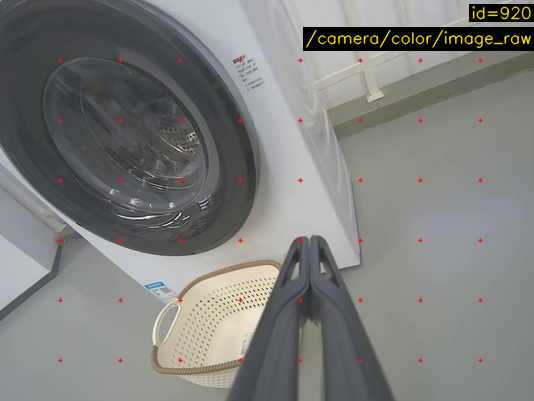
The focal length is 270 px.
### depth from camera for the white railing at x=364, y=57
104.6cm

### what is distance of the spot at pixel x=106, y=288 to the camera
117.5cm

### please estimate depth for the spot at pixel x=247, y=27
35.7cm

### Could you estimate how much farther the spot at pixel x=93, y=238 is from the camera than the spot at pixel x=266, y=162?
20.4cm

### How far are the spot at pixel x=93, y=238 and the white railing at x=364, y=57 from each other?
109.7cm

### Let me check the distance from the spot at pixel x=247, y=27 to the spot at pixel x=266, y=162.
19.9cm

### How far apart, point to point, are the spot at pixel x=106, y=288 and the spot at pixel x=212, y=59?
112.9cm

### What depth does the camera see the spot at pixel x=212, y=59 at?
37.5cm

